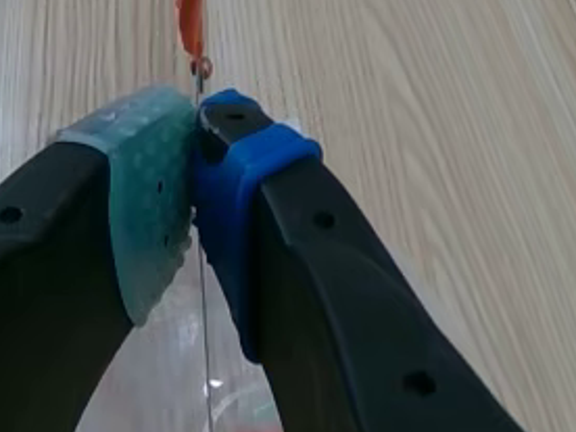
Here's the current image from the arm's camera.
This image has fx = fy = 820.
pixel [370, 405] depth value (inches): 2.6
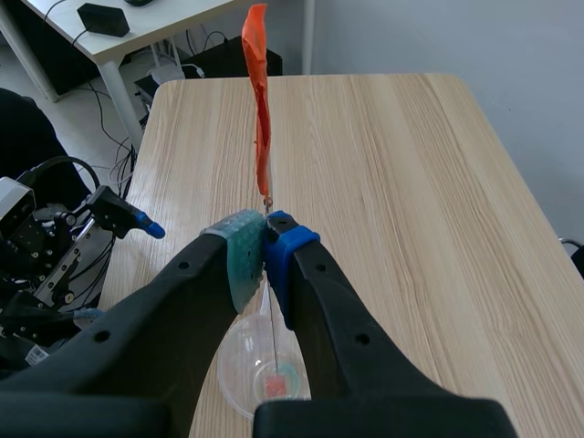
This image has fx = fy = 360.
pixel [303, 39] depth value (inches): 56.2
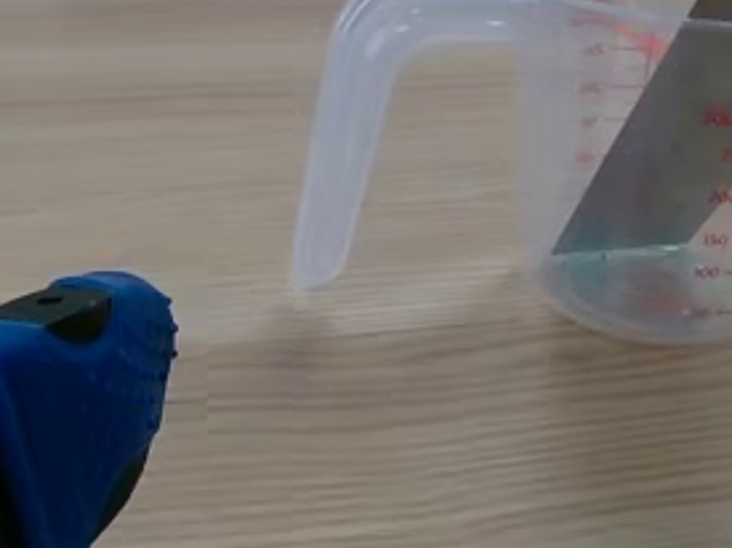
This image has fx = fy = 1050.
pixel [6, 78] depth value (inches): 17.0
